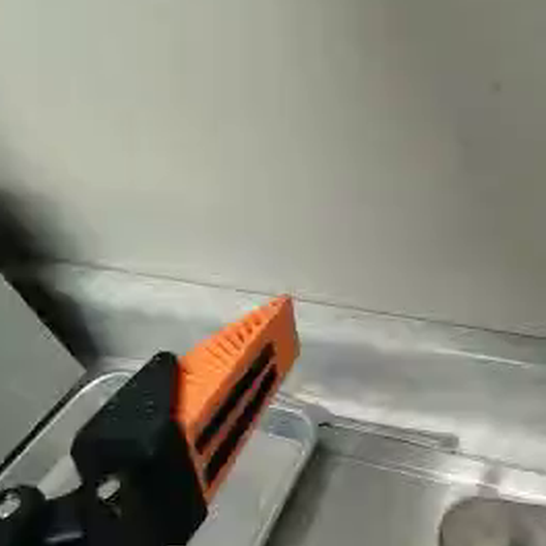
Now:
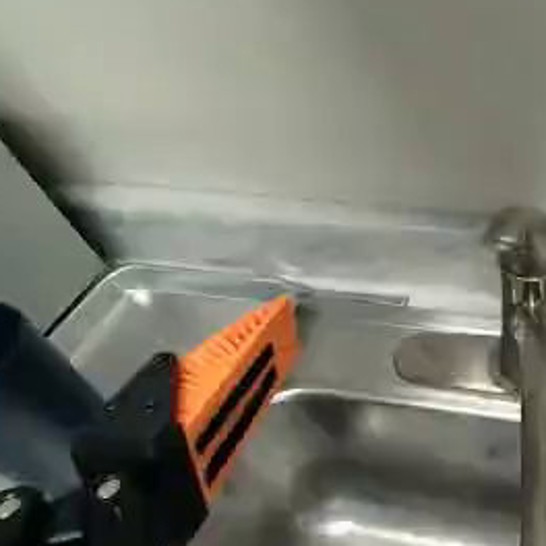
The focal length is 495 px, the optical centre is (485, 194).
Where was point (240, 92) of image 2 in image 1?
[263, 175]
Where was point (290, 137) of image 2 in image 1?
[322, 232]
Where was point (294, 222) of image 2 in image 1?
[319, 335]
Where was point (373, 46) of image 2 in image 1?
[443, 129]
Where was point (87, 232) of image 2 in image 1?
[64, 326]
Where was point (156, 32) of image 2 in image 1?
[161, 98]
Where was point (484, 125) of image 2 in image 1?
out of view
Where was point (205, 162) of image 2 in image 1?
[215, 253]
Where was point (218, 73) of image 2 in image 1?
[236, 151]
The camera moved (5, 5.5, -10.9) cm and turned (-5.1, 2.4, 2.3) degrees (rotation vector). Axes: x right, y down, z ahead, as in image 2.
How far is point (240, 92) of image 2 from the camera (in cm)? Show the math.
Match in image 1: (263, 175)
Lens distortion: small
Corrected for the turn = (263, 175) rotated by (5.1, -2.4, -2.3) degrees = (234, 139)
Disparity in y = 139 - 92 = 47 px
Pixels from centre = 139 - 194 = -55 px
Depth = (focal length · move down - pixels from centre · move ahead) / disparity = (495 · 5.5 - (-55) · (-10.9)) / 47 = (2722.5 - 599.5) / 47 = 2123 / 47 = 45.2 cm
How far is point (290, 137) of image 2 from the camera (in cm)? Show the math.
Match in image 1: (322, 232)
Lens distortion: small
Corrected for the turn = (322, 232) rotated by (5.1, -2.4, -2.3) degrees = (300, 195)
Disparity in y = 195 - 137 = 58 px
Pixels from centre = 195 - 194 = 1 px
Depth = (focal length · move down - pixels from centre · move ahead) / disparity = (495 · 5.5 - 1 · (-10.9)) / 58 = (2722.5 - (-10.9)) / 58 = 2733.4 / 58 = 47.1 cm
